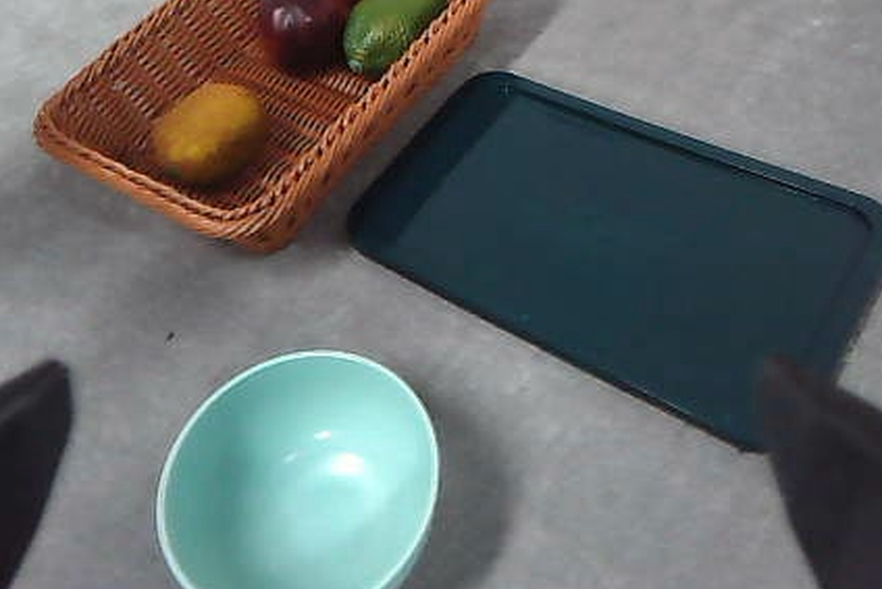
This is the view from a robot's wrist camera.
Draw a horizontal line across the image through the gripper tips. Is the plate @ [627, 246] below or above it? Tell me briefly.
The plate @ [627, 246] appears above the gripper tips in the image.

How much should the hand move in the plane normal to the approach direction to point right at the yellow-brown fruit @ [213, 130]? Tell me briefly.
You'd move 11.9 cm left and 11.1 cm down.

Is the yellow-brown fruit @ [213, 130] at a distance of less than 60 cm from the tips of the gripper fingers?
Yes

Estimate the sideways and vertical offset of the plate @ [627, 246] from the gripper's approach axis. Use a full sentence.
It's 11.5 cm right and 15.5 cm down in the gripper's frame.

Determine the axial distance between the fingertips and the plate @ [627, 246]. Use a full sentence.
Counting only the direction the gripper points, the plate @ [627, 246] is ahead of the jaw tips by 35.2 cm.

